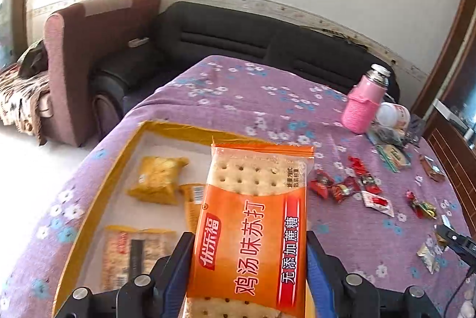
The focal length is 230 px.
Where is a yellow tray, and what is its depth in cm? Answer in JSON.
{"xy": [186, 133], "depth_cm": 32.4}
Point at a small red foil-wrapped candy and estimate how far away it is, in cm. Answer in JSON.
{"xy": [340, 191], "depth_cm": 34.6}
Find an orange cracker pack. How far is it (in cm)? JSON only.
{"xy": [245, 297], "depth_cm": 8.9}
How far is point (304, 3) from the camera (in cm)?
125.8
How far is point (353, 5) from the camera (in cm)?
118.2
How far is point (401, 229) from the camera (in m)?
0.34
